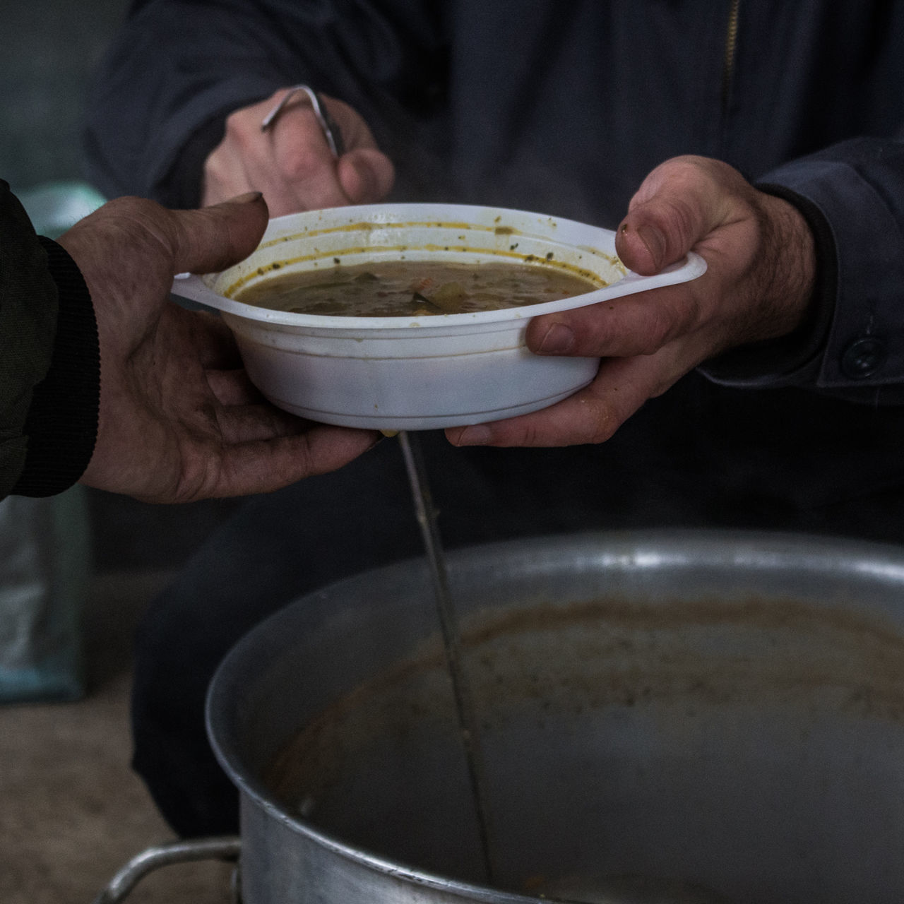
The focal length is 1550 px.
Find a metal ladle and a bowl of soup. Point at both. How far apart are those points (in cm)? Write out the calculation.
Metal ladle: pixel (429, 546), depth ≈ 61.2 cm
Bowl of soup: pixel (415, 309), depth ≈ 58.0 cm
Difference in the image plane ≈ 9.1 cm
Depth difference = 61.2 - 58.0 = 3.2 cm
Total distance = sqrt(difference in the image plane^2 + depth difference^2) = sqrt(9.1^2 + 3.2^2) = 9.6 cm
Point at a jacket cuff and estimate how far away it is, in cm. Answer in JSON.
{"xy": [64, 390], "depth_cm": 51.0}
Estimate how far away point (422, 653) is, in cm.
64.4
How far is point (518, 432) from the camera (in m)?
0.570
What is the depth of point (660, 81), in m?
0.816
